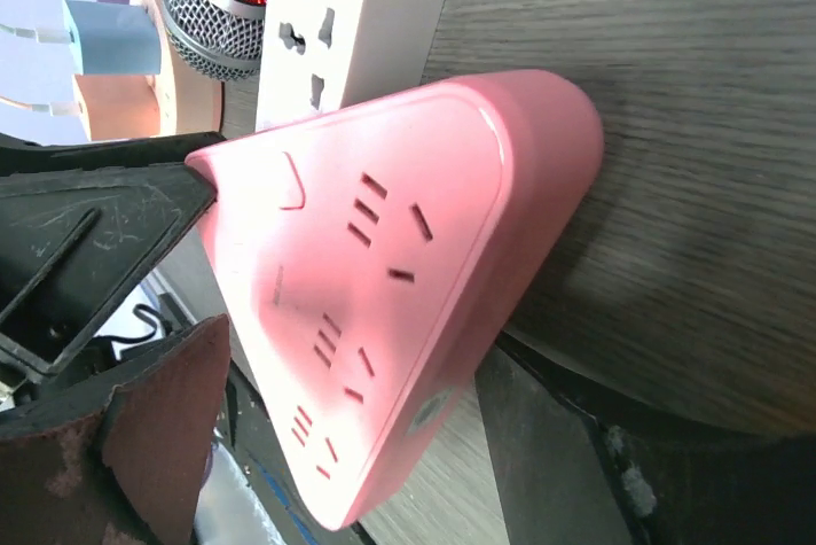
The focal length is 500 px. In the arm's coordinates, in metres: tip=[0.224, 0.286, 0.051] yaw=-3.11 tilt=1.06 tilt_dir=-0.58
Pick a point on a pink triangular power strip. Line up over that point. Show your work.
Pink triangular power strip: at (386, 220)
Where the gripper would land: (350, 332)
Gap right in the image ~ 0.034 m
Gap up in the image ~ 0.043 m
Image right, in the arm's axes = (cos(yaw), sin(yaw)) = (cos(-3.11), sin(-3.11)) = (-1.000, -0.032)
Image up, in the arm's axes = (-sin(yaw), cos(yaw)) = (0.032, -1.000)
Move = gap right * image right + gap up * image up = 0.034 * (-1.000, -0.032) + 0.043 * (0.032, -1.000) = (-0.033, -0.044) m
Target = tip + move = (0.224, 0.286) + (-0.033, -0.044) = (0.191, 0.242) m
Distance to move = sqrt((-0.033)**2 + (-0.044)**2) = 0.055 m
Lined up already (within 0.02 m)? 0.055 >= 0.02, so no
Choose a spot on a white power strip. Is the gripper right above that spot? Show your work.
White power strip: at (345, 46)
Where the gripper would land: (350, 332)
Gap right in the image ~ -0.016 m
Gap up in the image ~ 0.080 m
Image right, in the arm's axes = (cos(yaw), sin(yaw)) = (cos(-3.11), sin(-3.11)) = (-1.000, -0.032)
Image up, in the arm's axes = (-sin(yaw), cos(yaw)) = (0.032, -1.000)
Move = gap right * image right + gap up * image up = -0.016 * (-1.000, -0.032) + 0.080 * (0.032, -1.000) = (0.019, -0.079) m
Target = tip + move = (0.224, 0.286) + (0.019, -0.079) = (0.243, 0.207) m
Distance to move = sqrt(0.019**2 + (-0.079)**2) = 0.081 m
Lined up (within 0.02 m)? 0.081 >= 0.02, so no
